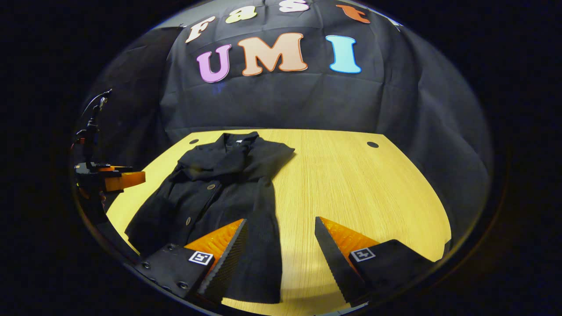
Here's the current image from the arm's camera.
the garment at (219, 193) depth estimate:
31 centimeters.
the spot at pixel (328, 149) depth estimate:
49 centimeters.
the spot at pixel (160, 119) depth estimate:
86 centimeters.
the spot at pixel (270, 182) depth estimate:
35 centimeters.
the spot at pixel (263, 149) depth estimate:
49 centimeters.
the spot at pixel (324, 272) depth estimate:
16 centimeters.
